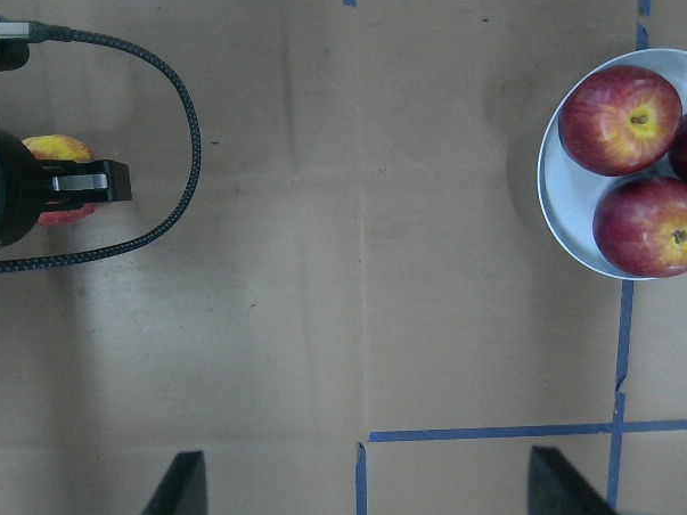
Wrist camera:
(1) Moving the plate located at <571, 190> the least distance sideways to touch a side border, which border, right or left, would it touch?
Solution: right
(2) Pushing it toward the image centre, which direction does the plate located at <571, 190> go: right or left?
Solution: left
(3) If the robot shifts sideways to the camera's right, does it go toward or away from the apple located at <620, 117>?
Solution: toward
